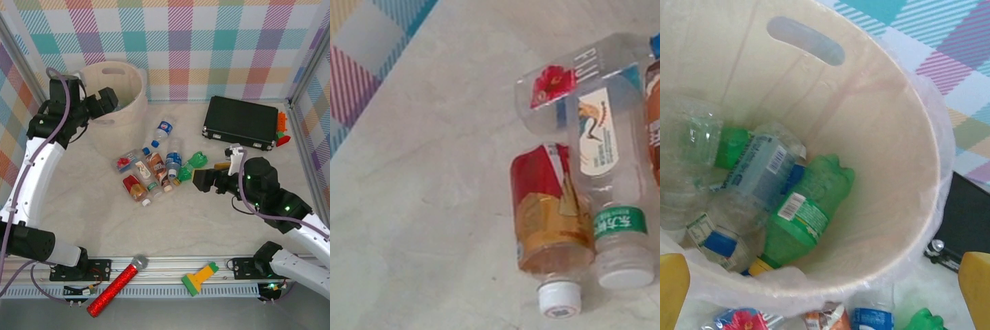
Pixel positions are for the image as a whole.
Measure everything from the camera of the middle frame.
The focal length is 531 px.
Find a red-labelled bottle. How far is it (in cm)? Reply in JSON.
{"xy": [546, 224], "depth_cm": 39.4}
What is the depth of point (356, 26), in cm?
78.8
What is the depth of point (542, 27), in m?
0.486
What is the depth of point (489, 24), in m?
0.696
